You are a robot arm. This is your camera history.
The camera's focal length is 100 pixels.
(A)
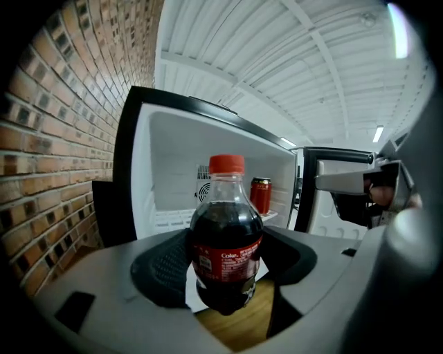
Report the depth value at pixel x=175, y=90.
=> The depth is 68.1 inches.
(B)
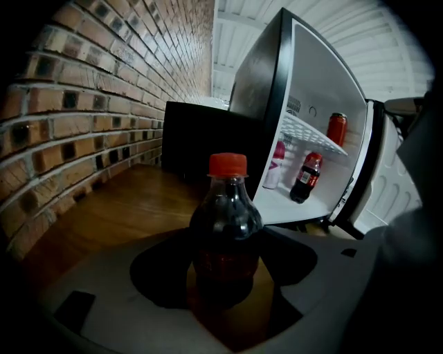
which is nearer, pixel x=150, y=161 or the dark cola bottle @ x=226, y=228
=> the dark cola bottle @ x=226, y=228
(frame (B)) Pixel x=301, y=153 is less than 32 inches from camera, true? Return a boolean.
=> true
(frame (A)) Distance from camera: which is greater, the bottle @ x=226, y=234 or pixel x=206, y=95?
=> Farther: pixel x=206, y=95
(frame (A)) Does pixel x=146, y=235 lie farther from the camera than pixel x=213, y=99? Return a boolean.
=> false
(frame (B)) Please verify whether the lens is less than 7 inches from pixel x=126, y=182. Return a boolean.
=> false
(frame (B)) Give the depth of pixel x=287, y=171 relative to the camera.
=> Roughly 16.0 inches.
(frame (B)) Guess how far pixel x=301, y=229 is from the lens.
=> Roughly 9.4 inches from the viewpoint.
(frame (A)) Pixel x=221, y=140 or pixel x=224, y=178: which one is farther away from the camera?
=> pixel x=221, y=140
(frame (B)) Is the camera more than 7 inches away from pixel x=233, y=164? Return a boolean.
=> false
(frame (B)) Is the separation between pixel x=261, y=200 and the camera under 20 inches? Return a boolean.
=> true
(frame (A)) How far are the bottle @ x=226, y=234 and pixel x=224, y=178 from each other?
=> 1.9 inches or so.
